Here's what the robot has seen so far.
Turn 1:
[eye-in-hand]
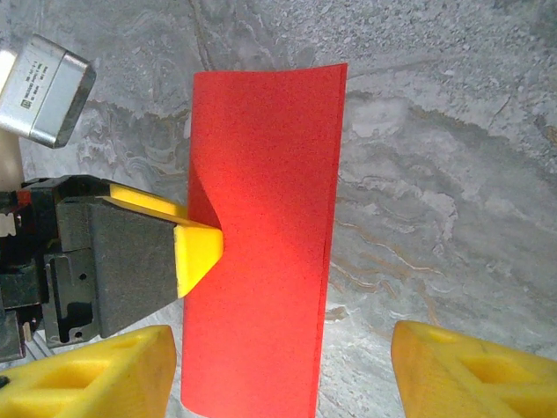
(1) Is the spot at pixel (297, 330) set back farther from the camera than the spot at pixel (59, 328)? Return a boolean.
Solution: true
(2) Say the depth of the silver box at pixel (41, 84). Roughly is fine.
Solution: 6 inches
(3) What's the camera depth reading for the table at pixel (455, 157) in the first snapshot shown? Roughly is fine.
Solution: 5 inches
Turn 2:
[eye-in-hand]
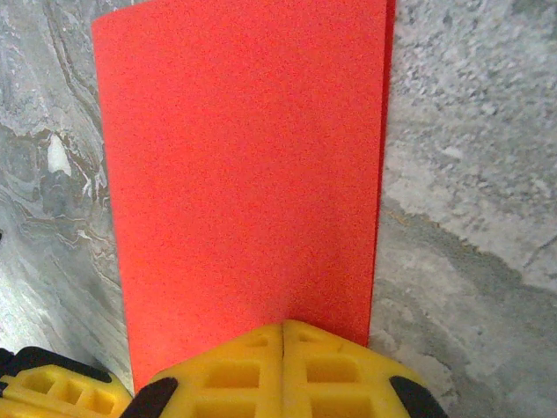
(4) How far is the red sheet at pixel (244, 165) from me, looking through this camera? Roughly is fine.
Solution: 4 inches
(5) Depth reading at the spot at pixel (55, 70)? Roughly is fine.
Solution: 6 inches
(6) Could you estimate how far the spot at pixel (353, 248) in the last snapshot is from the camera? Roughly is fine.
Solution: 3 inches
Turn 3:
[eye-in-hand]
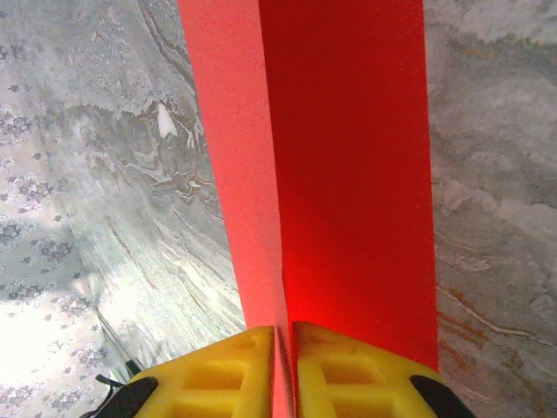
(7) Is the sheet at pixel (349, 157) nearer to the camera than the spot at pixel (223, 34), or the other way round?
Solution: the sheet at pixel (349, 157)
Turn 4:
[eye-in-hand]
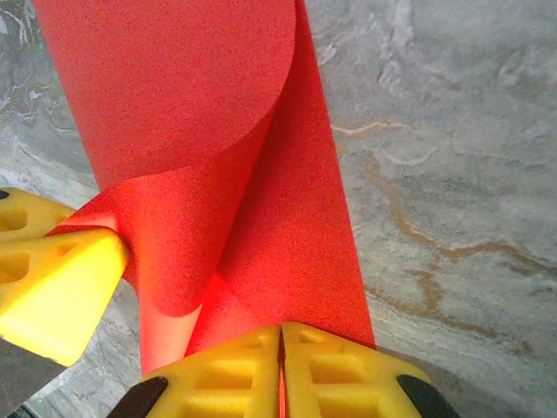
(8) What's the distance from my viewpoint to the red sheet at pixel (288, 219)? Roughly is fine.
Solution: 3 inches
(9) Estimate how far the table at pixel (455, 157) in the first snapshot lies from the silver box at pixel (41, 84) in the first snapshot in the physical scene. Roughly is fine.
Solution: 7 inches
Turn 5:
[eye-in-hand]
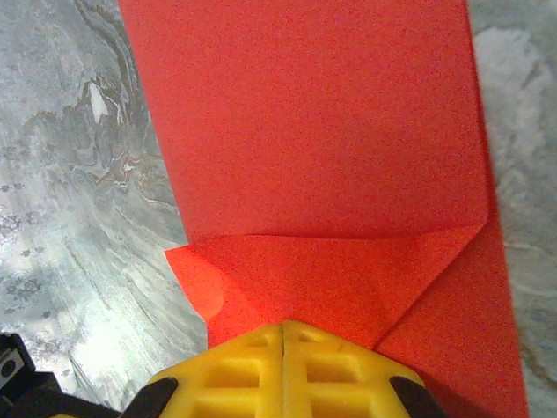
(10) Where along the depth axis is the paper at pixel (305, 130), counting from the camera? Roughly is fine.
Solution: 3 inches
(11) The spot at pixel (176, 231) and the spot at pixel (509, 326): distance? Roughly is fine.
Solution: 4 inches
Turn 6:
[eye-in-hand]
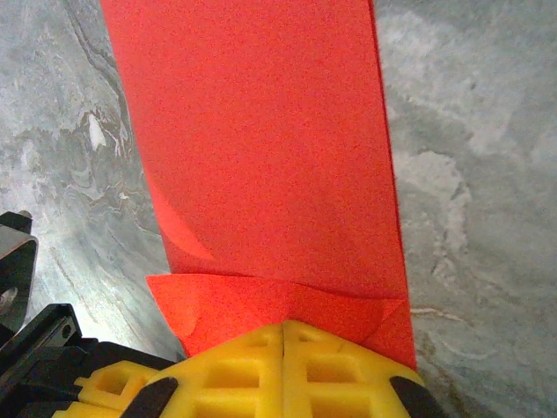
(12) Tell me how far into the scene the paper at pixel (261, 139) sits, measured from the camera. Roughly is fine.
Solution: 3 inches
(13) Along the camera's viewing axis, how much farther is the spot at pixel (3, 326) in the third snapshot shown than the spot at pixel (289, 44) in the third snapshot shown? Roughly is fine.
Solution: 20 inches
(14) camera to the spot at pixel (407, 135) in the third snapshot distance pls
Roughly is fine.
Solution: 3 inches
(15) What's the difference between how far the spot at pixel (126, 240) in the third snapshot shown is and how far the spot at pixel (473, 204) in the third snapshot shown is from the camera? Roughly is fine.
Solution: 10 inches
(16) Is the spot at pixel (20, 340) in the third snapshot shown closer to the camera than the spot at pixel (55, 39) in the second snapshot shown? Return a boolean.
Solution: false
